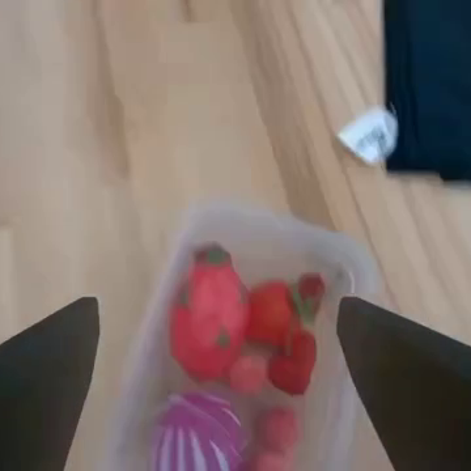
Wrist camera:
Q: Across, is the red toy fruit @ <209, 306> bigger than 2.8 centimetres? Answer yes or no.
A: Yes
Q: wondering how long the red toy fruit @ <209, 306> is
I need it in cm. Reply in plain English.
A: I'd say 8.0 centimetres.
